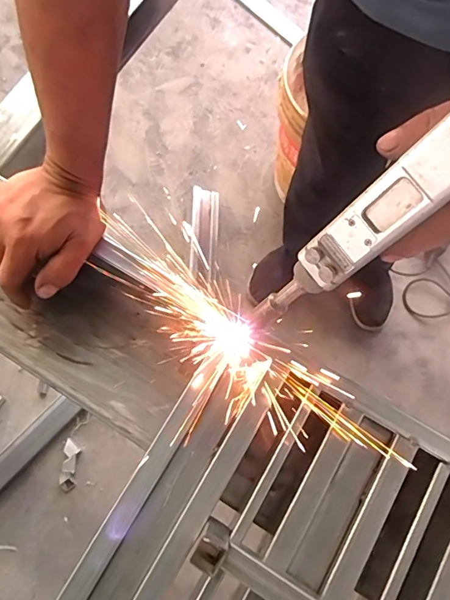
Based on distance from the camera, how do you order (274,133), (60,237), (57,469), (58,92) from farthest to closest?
(274,133) → (57,469) → (60,237) → (58,92)

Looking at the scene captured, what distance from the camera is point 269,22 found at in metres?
1.487

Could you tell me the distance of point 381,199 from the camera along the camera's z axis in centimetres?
25.5

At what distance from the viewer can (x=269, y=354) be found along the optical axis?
40.1 cm

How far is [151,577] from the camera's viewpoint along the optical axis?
35.4 centimetres

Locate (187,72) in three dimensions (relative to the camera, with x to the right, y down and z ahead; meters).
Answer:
(-0.116, -0.704, 1.419)

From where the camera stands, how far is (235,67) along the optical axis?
143.5 cm

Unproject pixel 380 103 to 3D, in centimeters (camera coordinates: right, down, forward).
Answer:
(19.1, -24.1, 56.5)

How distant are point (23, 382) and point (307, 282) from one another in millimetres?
1026

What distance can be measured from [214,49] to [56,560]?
149.1 cm

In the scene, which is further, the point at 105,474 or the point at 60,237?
the point at 105,474

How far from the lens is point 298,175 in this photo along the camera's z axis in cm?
91.0

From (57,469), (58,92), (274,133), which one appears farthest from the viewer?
(274,133)

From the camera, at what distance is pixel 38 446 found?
1.092m

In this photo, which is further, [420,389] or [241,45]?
[241,45]

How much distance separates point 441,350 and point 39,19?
44.52 inches

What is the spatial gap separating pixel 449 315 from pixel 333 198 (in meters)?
0.633

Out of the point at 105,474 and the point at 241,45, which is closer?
the point at 105,474

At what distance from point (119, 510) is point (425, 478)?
0.249 metres

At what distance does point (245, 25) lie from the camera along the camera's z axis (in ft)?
4.854

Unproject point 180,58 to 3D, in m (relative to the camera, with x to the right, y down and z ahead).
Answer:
(-0.140, -0.753, 1.434)

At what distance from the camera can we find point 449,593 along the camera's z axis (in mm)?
349

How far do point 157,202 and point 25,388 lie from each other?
1.974 ft
